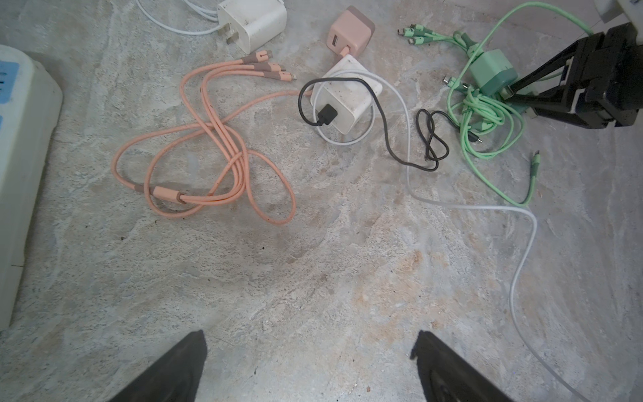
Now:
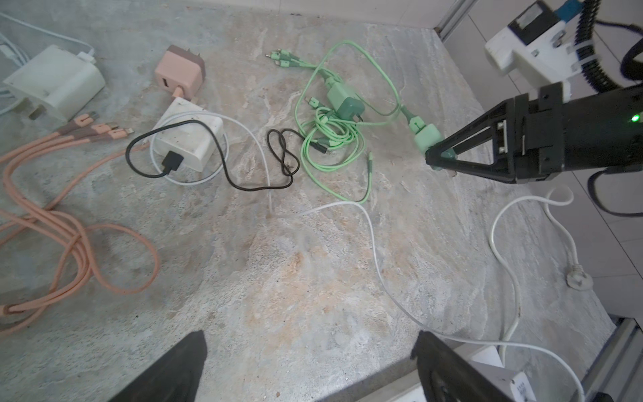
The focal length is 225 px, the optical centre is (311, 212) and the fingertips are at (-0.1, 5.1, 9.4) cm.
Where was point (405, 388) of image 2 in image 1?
out of view
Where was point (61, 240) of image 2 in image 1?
[226, 153]
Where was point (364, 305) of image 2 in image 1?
[477, 340]
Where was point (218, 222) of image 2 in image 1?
[349, 189]
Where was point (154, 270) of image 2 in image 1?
[290, 211]
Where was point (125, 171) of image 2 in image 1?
[281, 112]
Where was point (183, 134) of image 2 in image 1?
[346, 90]
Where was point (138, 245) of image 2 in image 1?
[278, 182]
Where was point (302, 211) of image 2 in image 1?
[431, 209]
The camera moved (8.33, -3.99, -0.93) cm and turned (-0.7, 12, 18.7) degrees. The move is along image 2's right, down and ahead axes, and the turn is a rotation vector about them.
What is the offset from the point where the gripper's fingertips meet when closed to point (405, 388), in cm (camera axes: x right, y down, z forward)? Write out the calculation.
Same point in image 1: out of view, so can't triangulate
Depth by eye: about 23.3 cm
Right of the camera: about 9.9 cm
Down from the camera: about 17.0 cm
From the fingertips = (right, down, depth) - fingertips = (9.9, 17.0, 23.3) - (-0.1, 5.1, 9.4) = (10.0, 11.9, 13.9) cm
Between the fingers? no
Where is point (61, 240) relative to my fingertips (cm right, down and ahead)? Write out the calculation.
Same point in image 1: (226, 153)
Lens distortion: small
Without the rotation = (226, 153) rotated by (0.7, -12, -18.7) degrees = (149, 185)
Disparity in x = 149 - 61 = 88 px
Pixels from centre = 149 - 311 = -162 px
Depth = (focal length * move right - pixels from centre * move ahead) / disparity = (225 * 8.33 - (-162) * (-0.93)) / 88 = (1874.25 - 150.66) / 88 = 1723.59 / 88 = 19.6 cm
Right of the camera: about -21.8 cm
Down from the camera: about 2.1 cm
From the fingertips = (right, down, depth) - fingertips = (-21.8, 2.1, 19.6) - (-0.1, 5.1, 9.4) = (-21.7, -3.0, 10.2) cm
Between the fingers? no
